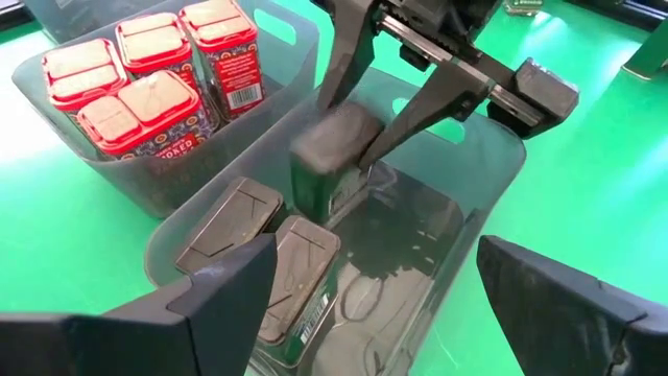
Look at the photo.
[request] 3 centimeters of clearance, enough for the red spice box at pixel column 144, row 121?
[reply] No.
